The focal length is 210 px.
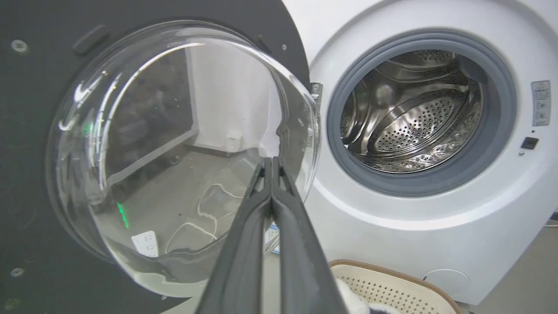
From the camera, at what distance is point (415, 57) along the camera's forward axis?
62.9cm

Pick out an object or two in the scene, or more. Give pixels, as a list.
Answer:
- door [175,152]

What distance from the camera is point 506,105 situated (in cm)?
34.8

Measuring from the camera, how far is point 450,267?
50.0 cm

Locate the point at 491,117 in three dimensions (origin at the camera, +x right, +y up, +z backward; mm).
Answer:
(397, 64, -378)

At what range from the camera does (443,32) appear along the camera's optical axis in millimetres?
338

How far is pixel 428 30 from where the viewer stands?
0.34 meters

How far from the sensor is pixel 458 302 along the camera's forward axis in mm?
554

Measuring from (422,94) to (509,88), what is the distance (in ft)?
1.16

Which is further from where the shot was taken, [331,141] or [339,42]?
[331,141]

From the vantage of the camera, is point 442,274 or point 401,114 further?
point 401,114

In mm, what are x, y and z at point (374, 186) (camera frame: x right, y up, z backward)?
(222, -78, -489)

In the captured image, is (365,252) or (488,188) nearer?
(488,188)

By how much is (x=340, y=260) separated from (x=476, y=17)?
536mm

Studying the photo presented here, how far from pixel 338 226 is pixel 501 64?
448 mm

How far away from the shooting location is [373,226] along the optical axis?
51.0 cm

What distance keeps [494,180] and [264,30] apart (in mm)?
515

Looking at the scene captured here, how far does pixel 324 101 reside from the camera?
1.447 ft
